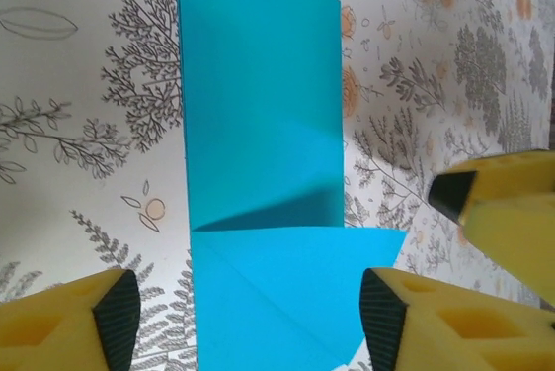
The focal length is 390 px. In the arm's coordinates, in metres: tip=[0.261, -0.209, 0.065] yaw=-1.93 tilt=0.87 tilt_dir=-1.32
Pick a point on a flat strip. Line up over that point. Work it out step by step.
Flat strip: at (259, 95)
Where the gripper would land: (143, 247)
Offset right in the image ≈ 0.055 m
Offset up in the image ≈ 0.056 m
Image right, in the arm's axes = (cos(yaw), sin(yaw)) = (cos(-1.93), sin(-1.93)) = (-0.352, -0.936)
Image up, in the arm's axes = (-sin(yaw), cos(yaw)) = (0.936, -0.352)
Move = offset right × image right + offset up × image up = 0.055 × (-0.352, -0.936) + 0.056 × (0.936, -0.352) = (0.033, -0.071) m
Goal = tip + move = (0.261, -0.209) + (0.033, -0.071) = (0.294, -0.280) m
Distance to move = √(0.033² + (-0.071)²) = 0.078 m
Already lined up (within 0.02 m)? 0.078 ≥ 0.02, so no
